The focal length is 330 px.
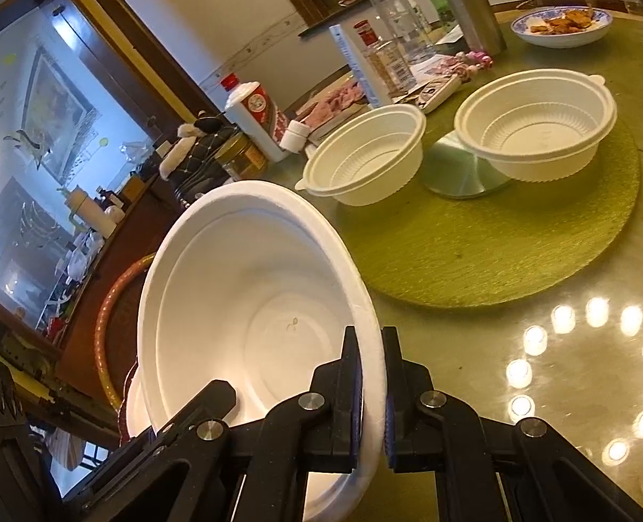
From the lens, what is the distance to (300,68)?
1.598 m

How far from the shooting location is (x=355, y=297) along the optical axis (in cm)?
9.5

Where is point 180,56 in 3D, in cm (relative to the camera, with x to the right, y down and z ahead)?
(-93.7, -125.9, 164.7)

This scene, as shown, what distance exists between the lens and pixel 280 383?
167 mm

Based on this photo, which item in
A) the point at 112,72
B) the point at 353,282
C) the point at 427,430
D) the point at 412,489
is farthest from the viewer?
the point at 112,72

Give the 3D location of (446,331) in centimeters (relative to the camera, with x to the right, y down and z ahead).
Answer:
(9.4, 5.5, 23.5)

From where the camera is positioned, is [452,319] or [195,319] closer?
[195,319]

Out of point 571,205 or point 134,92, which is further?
point 134,92

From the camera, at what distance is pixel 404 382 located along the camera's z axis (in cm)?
8.6

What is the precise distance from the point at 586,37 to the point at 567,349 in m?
0.427

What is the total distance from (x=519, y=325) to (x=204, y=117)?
77.0 cm

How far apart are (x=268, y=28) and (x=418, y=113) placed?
1.628m

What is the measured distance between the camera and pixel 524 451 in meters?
0.056

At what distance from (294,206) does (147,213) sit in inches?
56.98

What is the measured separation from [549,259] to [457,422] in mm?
182

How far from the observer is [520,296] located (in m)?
0.194

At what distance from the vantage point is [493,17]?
1.169ft

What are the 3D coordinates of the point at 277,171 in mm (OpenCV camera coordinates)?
(-83, -162, 582)

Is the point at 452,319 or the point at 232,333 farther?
the point at 452,319

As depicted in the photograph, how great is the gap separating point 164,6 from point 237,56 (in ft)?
2.014

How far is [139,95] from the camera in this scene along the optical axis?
4.572 feet

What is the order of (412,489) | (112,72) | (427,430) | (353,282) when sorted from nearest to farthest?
(427,430), (353,282), (412,489), (112,72)

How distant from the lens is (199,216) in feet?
0.499
